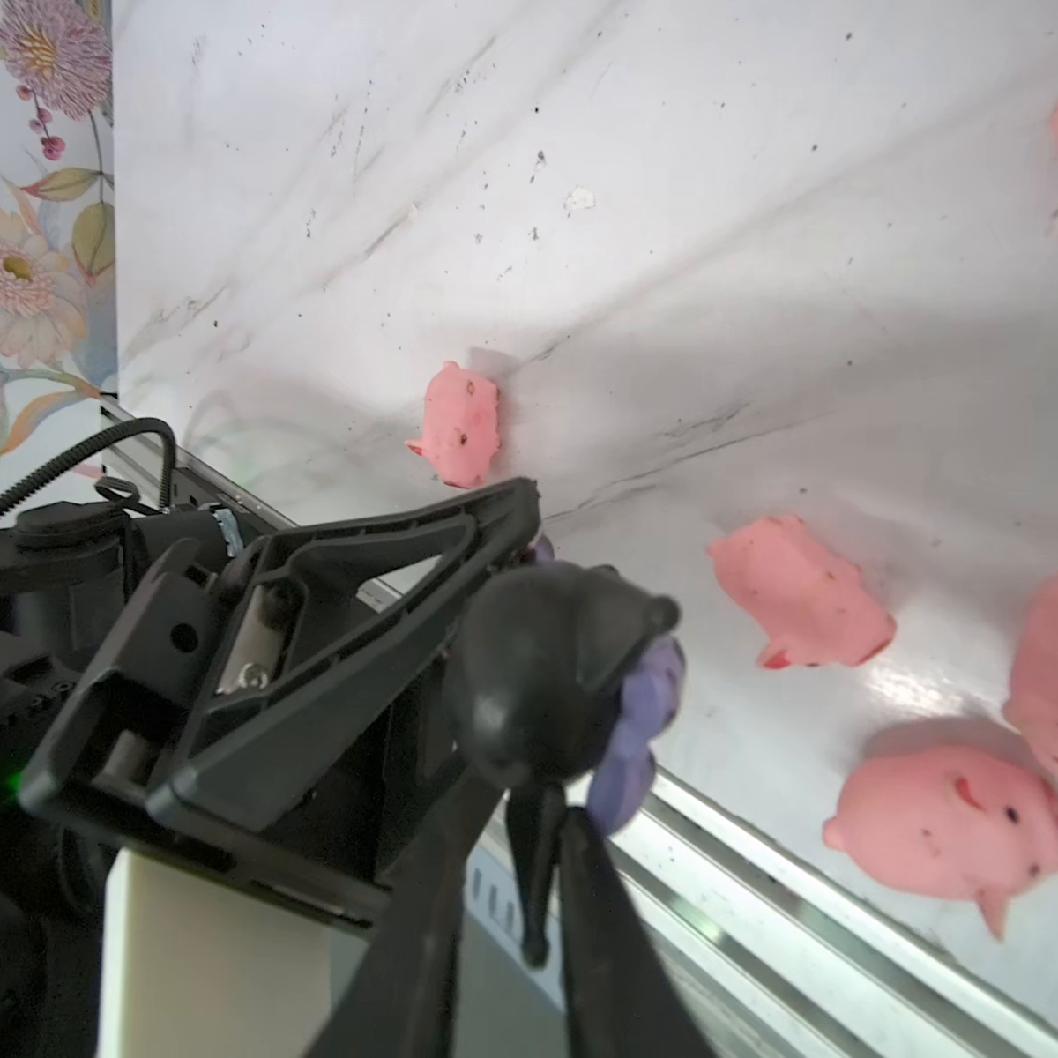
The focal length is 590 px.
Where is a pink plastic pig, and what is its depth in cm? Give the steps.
Pixel: (948, 824)
Endpoints: (922, 895), (988, 756)
Apparent size = sqrt((988 - 922)**2 + (895 - 756)**2) = 154 px
True size ~ 3.5 cm
Depth = focal length * true size / apparent size = 590 * 3.5 / 154 = 13.4 cm
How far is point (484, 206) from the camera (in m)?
0.25
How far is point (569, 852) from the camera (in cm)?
8.1
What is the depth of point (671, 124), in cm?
19.1
